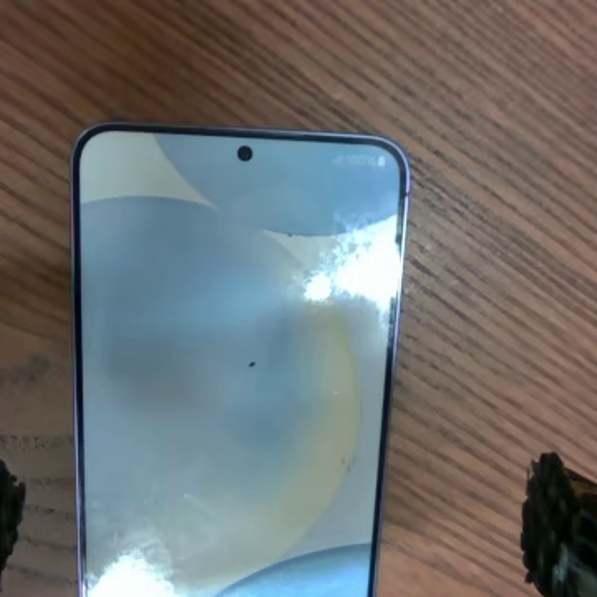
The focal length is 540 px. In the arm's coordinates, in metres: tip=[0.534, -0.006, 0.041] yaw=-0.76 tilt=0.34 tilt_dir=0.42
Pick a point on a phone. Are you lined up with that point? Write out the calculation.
Phone: at (237, 224)
Going straight down, the gripper lands at: (254, 418)
Gap right in the picture: about -0.004 m
Gap up in the picture: about 0.047 m
Picture right, in the arm's axes = (cos(yaw), sin(yaw)) = (cos(-0.76), sin(-0.76)) = (0.725, -0.689)
Picture up, in the arm's axes = (-sin(yaw), cos(yaw)) = (0.689, 0.725)
Move = gap right * picture right + gap up * picture up = -0.004 * (0.725, -0.689) + 0.047 * (0.689, 0.725) = (0.029, 0.037) m
Goal = tip + move = (0.534, -0.006) + (0.029, 0.037) = (0.563, 0.031) m
Distance to move = sqrt(0.029^2 + 0.037^2) = 0.047 m
Lined up (within 0.02 m)? 0.047 >= 0.02, so no
